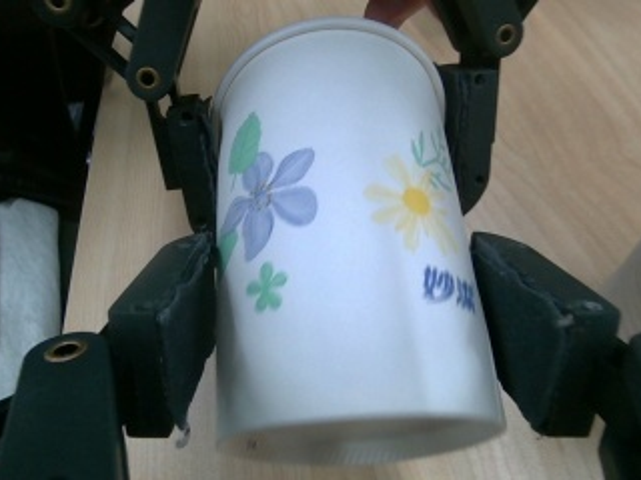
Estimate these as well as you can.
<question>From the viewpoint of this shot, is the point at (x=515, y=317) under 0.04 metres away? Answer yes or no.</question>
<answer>no</answer>
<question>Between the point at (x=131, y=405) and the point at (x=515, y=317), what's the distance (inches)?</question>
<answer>2.5 inches</answer>
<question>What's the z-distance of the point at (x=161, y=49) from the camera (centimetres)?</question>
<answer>10.1 centimetres</answer>
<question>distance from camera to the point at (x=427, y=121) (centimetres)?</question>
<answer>8.9 centimetres</answer>
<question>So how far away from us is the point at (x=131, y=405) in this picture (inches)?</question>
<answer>2.6 inches</answer>
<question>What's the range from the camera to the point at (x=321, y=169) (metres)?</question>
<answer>0.077 metres</answer>
